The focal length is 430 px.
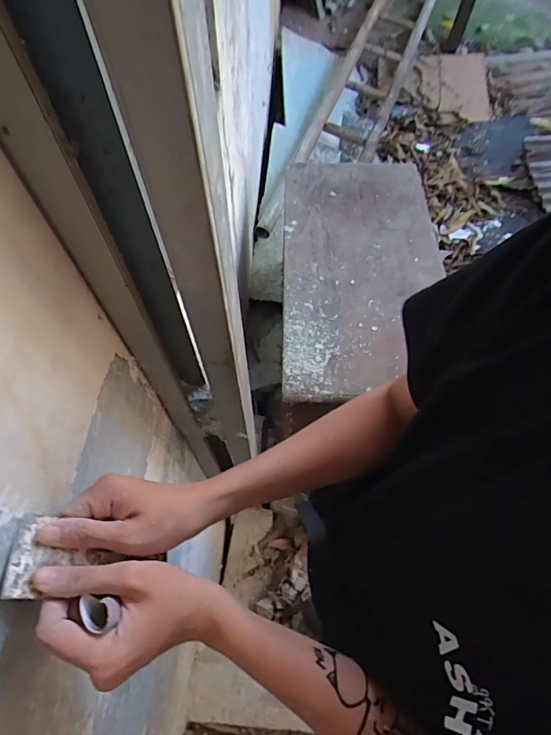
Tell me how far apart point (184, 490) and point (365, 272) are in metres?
0.928

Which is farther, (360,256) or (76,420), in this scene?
(360,256)

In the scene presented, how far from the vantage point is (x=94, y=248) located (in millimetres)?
305

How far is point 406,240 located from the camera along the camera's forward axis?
119.4 cm

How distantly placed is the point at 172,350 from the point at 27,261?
30.6cm

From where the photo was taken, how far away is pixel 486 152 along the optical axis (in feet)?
6.936

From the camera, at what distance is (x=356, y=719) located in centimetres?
28.6

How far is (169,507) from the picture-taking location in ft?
1.006

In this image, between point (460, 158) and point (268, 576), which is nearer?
point (268, 576)

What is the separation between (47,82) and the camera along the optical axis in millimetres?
270

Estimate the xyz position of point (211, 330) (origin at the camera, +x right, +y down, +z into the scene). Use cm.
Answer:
(-6.0, -3.4, 39.8)

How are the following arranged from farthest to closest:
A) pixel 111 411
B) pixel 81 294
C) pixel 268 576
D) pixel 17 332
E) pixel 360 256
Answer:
1. pixel 268 576
2. pixel 360 256
3. pixel 111 411
4. pixel 81 294
5. pixel 17 332

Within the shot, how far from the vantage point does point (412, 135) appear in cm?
220.1

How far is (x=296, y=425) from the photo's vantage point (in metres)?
1.095

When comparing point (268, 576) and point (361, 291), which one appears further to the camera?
point (268, 576)

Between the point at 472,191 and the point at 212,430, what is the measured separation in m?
1.933

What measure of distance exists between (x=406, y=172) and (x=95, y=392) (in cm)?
126.0

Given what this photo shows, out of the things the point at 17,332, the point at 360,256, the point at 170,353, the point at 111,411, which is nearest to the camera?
the point at 17,332

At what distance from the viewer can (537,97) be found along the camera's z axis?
223.4 centimetres

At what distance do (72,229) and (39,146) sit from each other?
63mm

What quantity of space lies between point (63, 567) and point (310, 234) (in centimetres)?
109.6

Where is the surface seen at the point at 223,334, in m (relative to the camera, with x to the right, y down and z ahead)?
(-0.049, -0.031, 0.403)

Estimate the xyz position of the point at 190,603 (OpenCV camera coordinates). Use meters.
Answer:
(-0.056, 0.156, 0.283)
